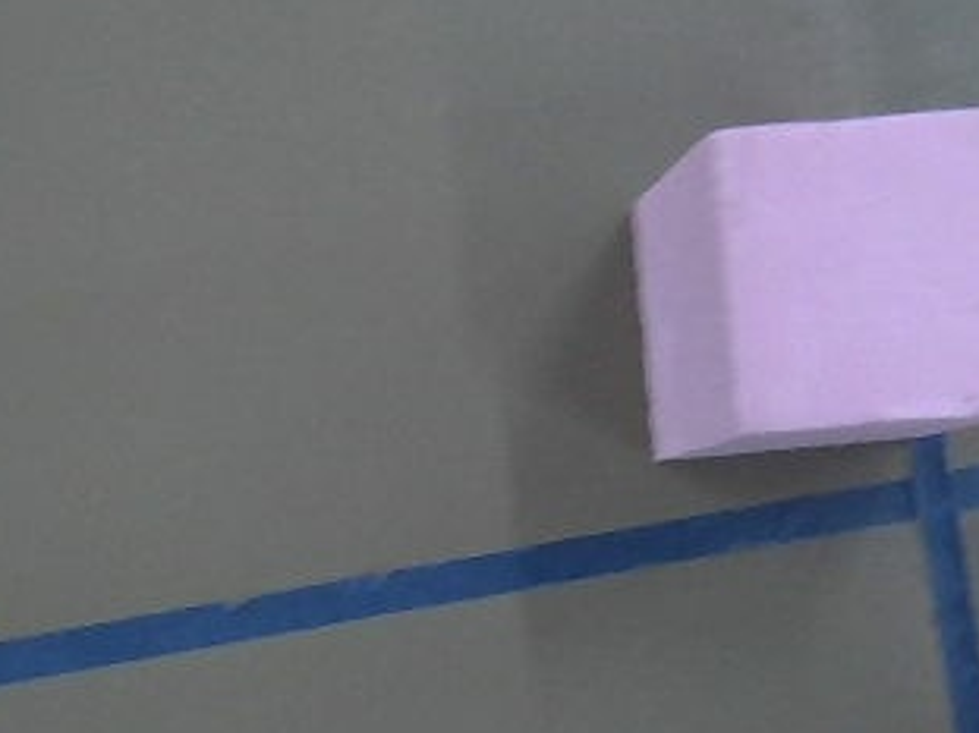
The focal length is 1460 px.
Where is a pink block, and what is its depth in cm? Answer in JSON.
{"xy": [842, 290], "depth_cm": 28.5}
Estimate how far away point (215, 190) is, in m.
0.336
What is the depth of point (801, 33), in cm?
34.9
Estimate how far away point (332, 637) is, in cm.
33.3
